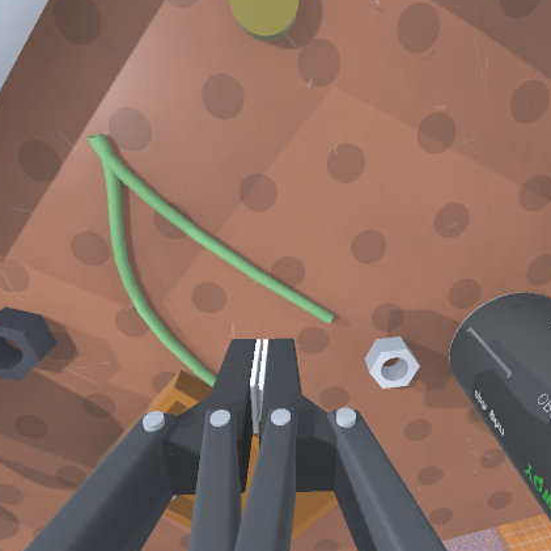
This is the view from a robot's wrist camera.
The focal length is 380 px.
further back: the nut seen at (395, 371) or the spot at pixel (139, 45): nut seen at (395, 371)
further back: the spot at pixel (325, 347) or the spot at pixel (368, 162): spot at pixel (325, 347)
further back: the spot at pixel (63, 11) or the spot at pixel (76, 454): spot at pixel (76, 454)
the nut seen at (395, 371) to the spot at pixel (368, 162) dist (centimeters): 12.4
depth to the spot at pixel (318, 352) (centimeters): 22.5
distance between the spot at pixel (63, 11) and the spot at pixel (310, 306) (centimeters): 17.2
dist the spot at pixel (76, 454) to the spot at pixel (139, 45) (centimeters): 24.5
